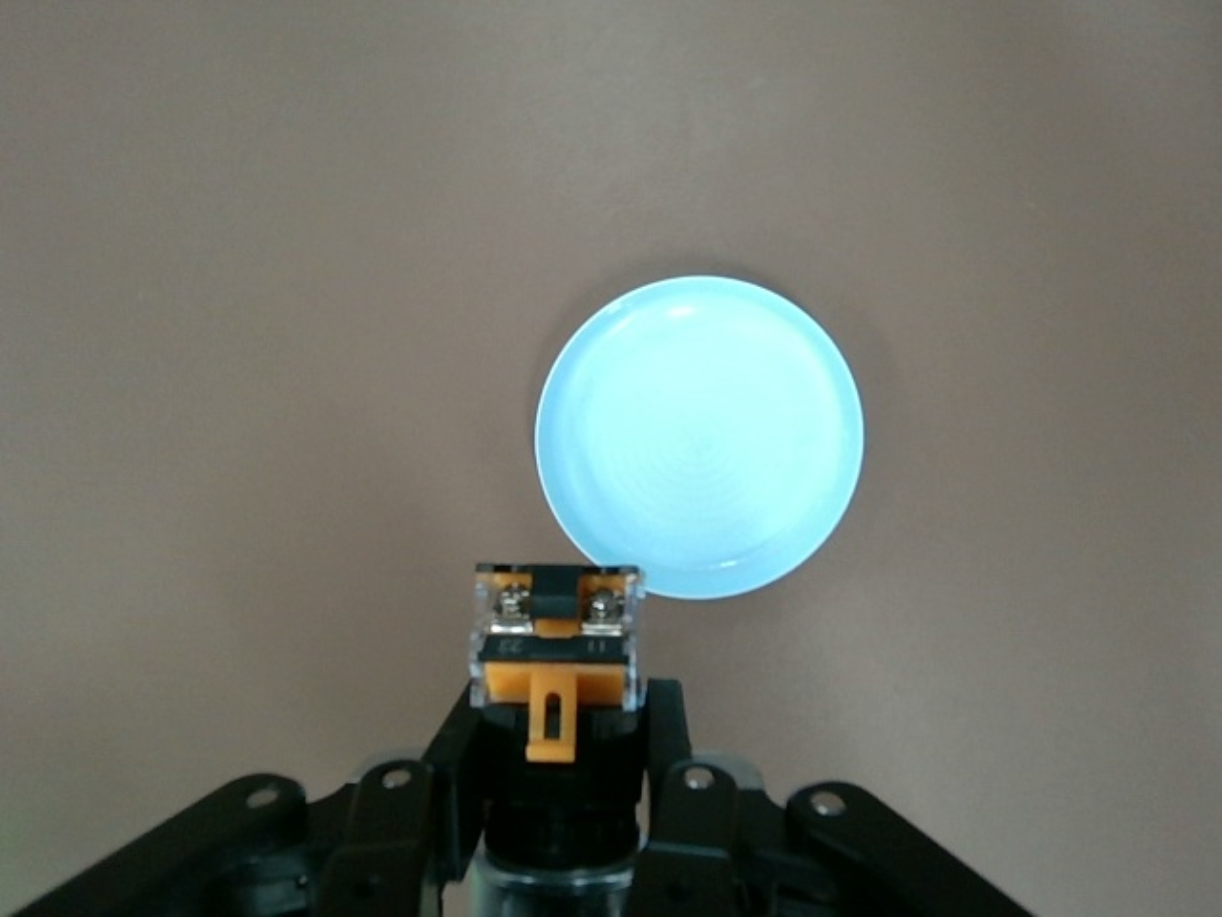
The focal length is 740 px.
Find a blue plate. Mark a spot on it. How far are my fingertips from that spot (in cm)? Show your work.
Where the fingertips would meet: at (570, 746), depth ≈ 16.4 cm
Blue plate: at (697, 425), depth ≈ 43.3 cm
Ahead = object depth − fingertip depth = 43.3 − 16.4 = 26.9 cm
Right of the fingertips ≈ 5.7 cm
Down from the fingertips ≈ -8.7 cm
Total distance = √(ahead² + right² + down²) = √(26.9² + 5.7² + (-8.7)²) = 28.8 cm
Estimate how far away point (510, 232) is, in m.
0.42
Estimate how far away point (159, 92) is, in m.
0.41
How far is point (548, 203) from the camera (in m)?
0.42
